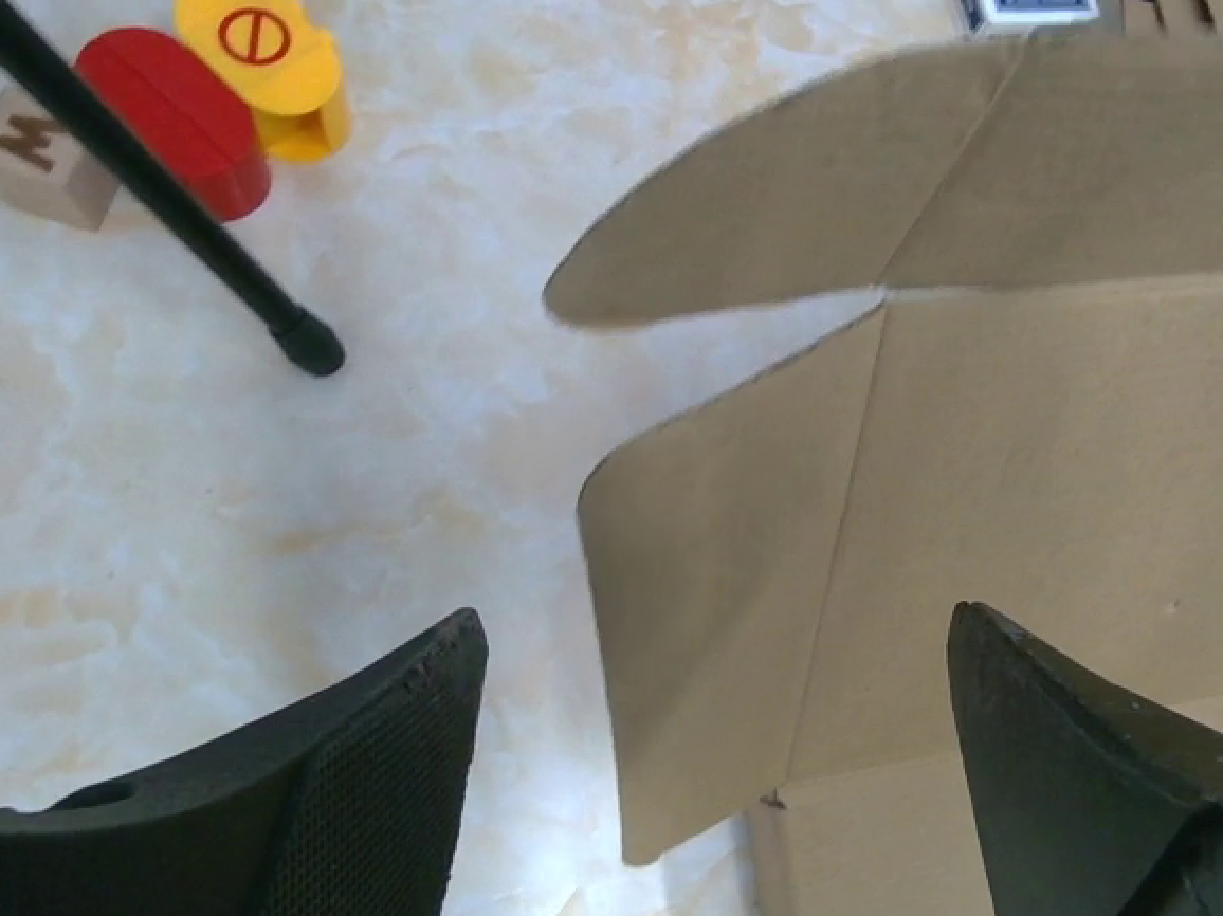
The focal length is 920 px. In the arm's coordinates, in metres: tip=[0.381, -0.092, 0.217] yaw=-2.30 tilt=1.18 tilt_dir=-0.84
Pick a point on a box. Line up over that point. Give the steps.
Box: pixel (1196, 424)
Going straight down, the gripper lands at: (662, 664)
Error right in the image ≈ 0.102 m
Error up in the image ≈ 0.046 m
Image right, in the arm's axes = (cos(yaw), sin(yaw)) = (cos(-2.30), sin(-2.30)) = (-0.666, -0.746)
Image up, in the arm's axes = (-sin(yaw), cos(yaw)) = (0.746, -0.666)
Move = error right × image right + error up × image up = 0.102 × (-0.666, -0.746) + 0.046 × (0.746, -0.666) = (-0.034, -0.107) m
Target = tip + move = (0.381, -0.092) + (-0.034, -0.107) = (0.347, -0.199) m
Length of the move = √((-0.034)² + (-0.107)²) = 0.112 m
Lined up already (within 0.02 m)? 0.112 ≥ 0.02, so no
